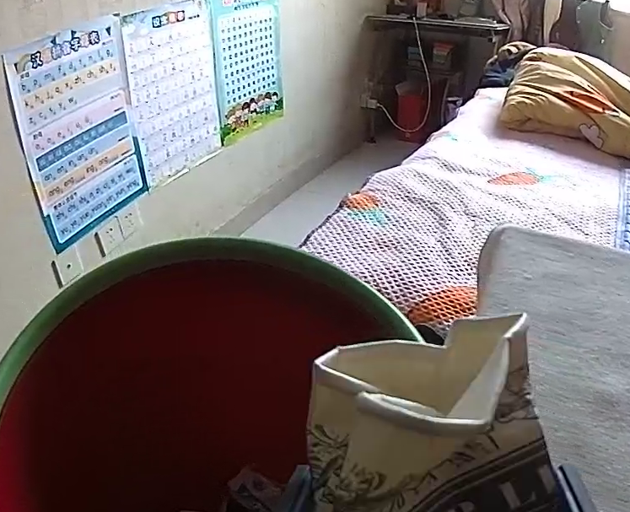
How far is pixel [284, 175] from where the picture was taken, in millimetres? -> 2224
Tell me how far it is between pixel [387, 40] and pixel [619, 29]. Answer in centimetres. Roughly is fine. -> 122
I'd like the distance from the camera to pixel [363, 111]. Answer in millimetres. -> 2703
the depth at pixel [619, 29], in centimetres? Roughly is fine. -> 217
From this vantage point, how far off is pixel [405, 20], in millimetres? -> 2470
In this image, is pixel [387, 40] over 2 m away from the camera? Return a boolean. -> true
